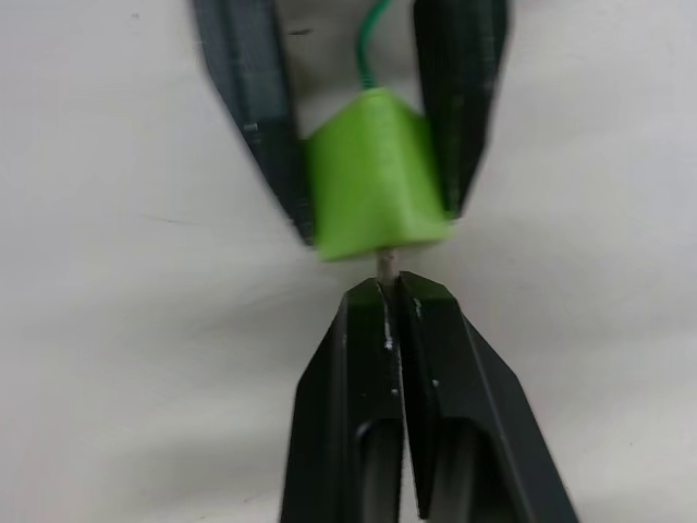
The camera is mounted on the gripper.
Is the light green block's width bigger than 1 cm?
yep

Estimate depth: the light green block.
7.9 cm

